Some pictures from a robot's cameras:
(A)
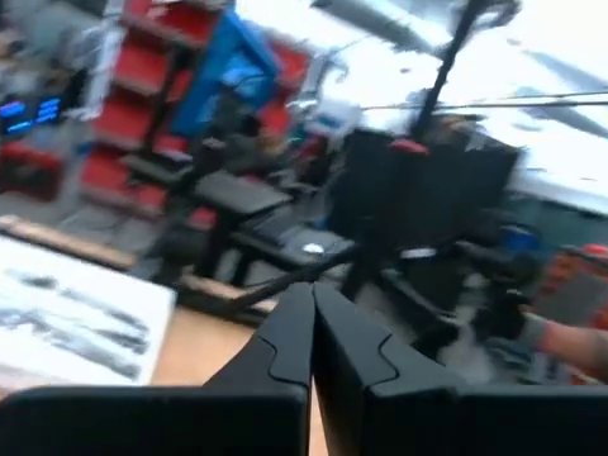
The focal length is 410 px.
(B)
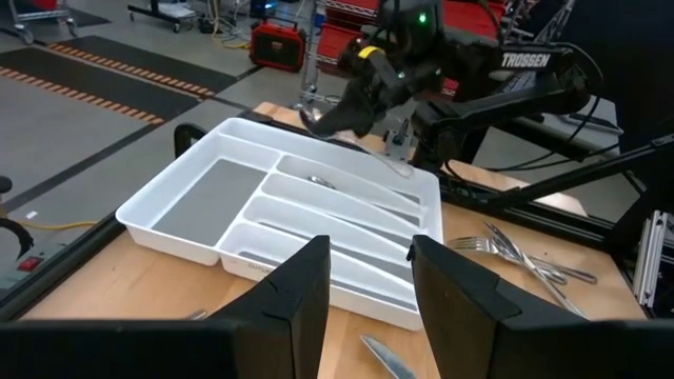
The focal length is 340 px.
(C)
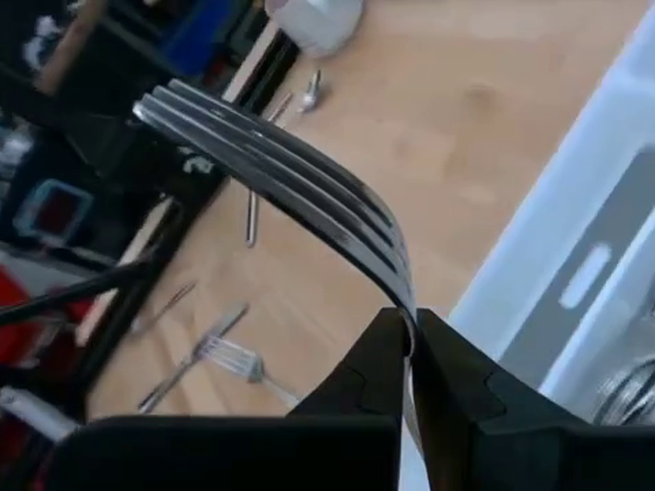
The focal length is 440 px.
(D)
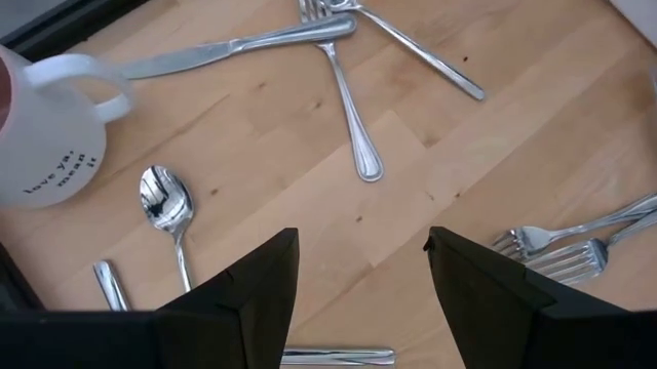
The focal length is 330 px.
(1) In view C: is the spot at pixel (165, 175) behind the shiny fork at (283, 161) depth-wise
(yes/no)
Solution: Yes
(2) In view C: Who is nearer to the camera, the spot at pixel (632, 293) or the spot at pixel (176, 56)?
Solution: The spot at pixel (632, 293)
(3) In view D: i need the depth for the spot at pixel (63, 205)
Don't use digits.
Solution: Twenty-six centimetres
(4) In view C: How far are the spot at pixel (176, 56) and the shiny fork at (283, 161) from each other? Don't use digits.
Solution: Two hundred ninety-three centimetres
